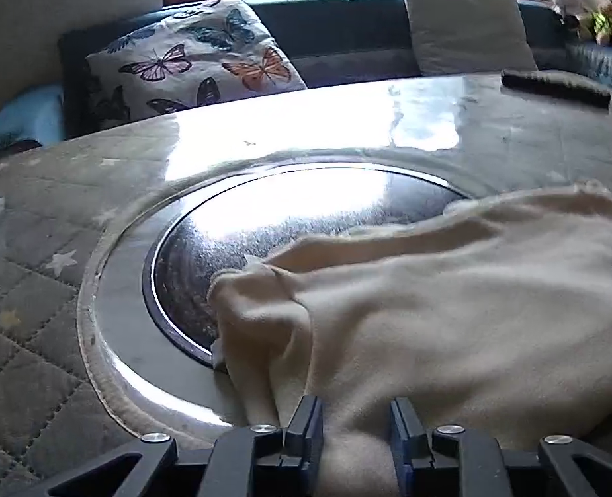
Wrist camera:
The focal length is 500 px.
Q1. The spot at (192, 195) is how far from the camera? Measure in meters. Roughly is fine.
A1. 0.4

Q2. Compute the norm of the vector from the spot at (100, 440) to the spot at (22, 15). Measure in meters. Roughly is fine.
A2. 1.9

Q3. Camera distance of the spot at (22, 15)? Measure in meters. Roughly is fine.
A3. 1.5

Q4. depth of the spot at (100, 440)
Measure in meters. Roughly is fine.
A4. 0.2

Q5. Tell me: the spot at (198, 100) or the spot at (65, 256), which is nearer the camera?
A5. spot at (65, 256)

Q6. How far does the spot at (95, 55) lie from the point of view of this shot? Measure in meters. Roughly is fine.
A6. 1.4

Q7. Quick sanity check: the spot at (11, 34) more than 0.7m out from the camera?
A7. Yes

